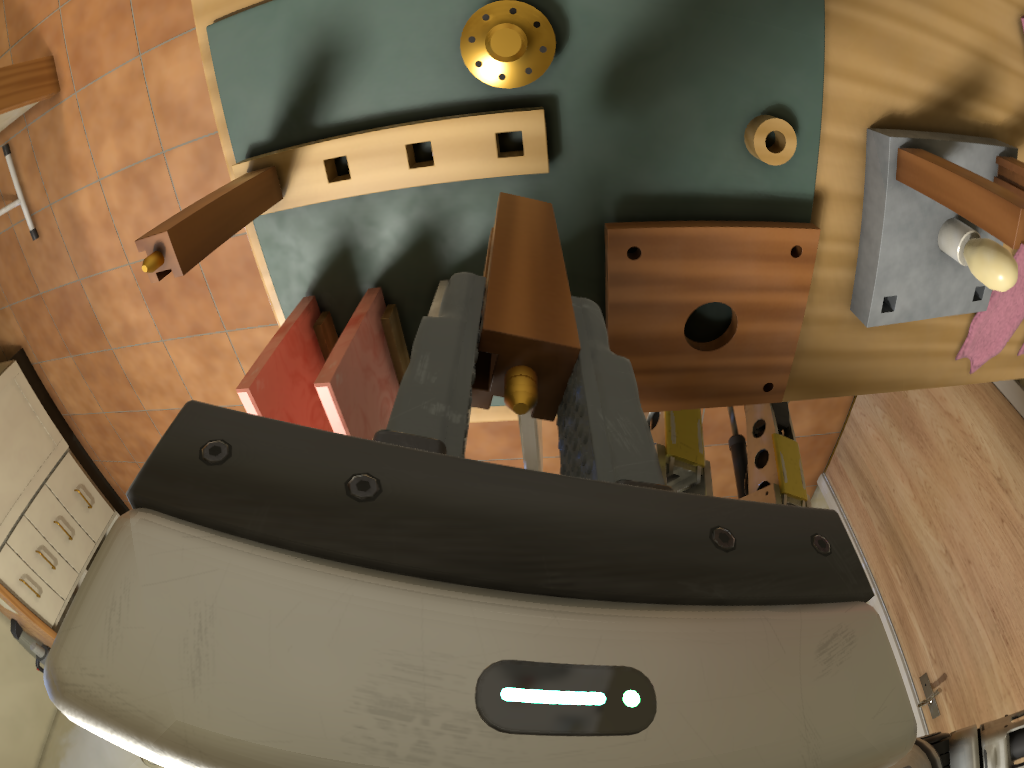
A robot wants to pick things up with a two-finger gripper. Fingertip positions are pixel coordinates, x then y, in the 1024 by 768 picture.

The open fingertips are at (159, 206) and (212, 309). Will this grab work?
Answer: No

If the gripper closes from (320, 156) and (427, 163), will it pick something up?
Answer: No

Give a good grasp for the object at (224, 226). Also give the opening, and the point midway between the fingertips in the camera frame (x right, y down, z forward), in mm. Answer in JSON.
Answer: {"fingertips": [[375, 111], [392, 201]], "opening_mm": 63, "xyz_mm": [-82, -146, 290]}

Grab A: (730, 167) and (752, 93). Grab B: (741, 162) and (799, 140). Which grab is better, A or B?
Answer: B

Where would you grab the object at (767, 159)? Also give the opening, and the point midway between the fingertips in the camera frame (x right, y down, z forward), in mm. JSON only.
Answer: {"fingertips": [[753, 173], [779, 102]], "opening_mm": 53, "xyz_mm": [167, -161, 270]}

